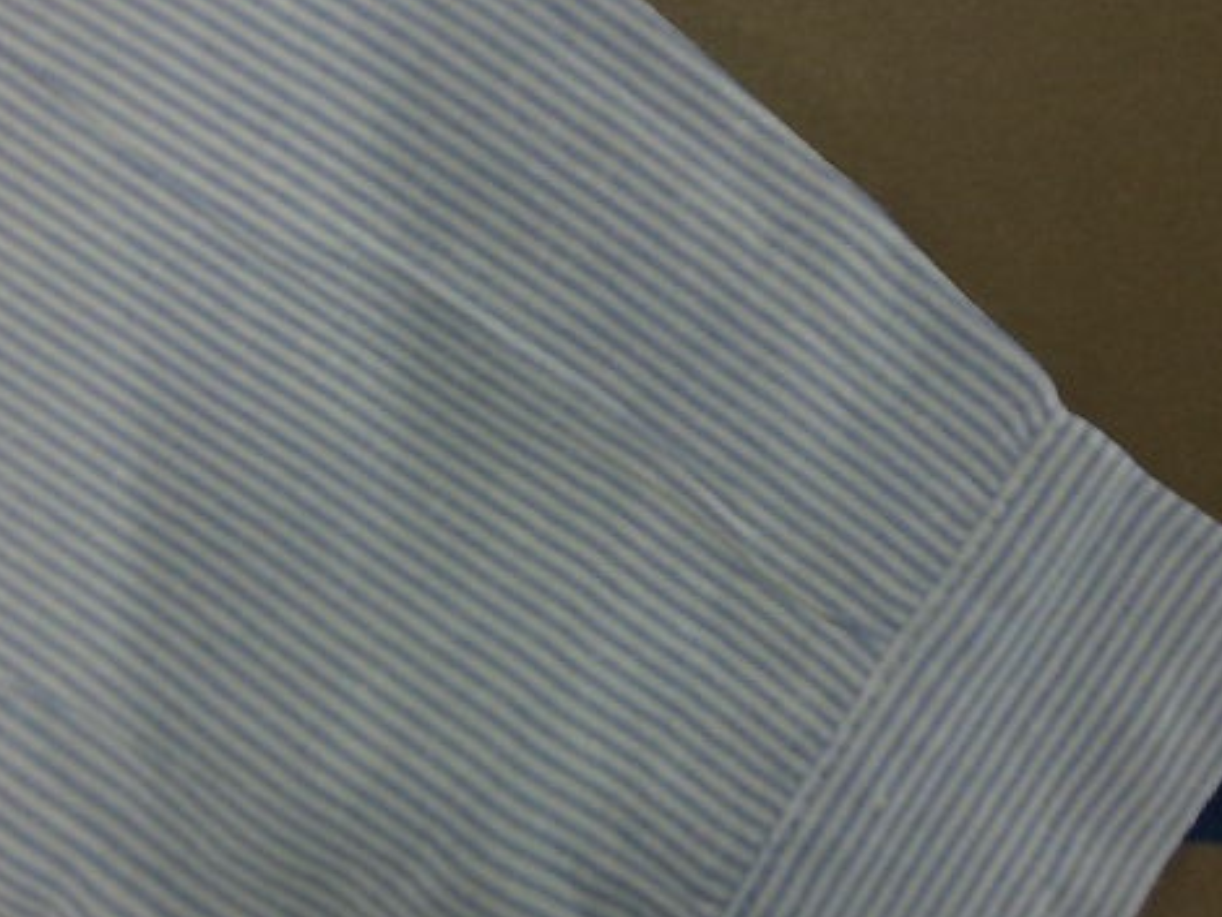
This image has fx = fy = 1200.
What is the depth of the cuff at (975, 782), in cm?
14.9
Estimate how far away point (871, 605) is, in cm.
14.8
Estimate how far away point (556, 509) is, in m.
0.148
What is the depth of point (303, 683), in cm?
14.6
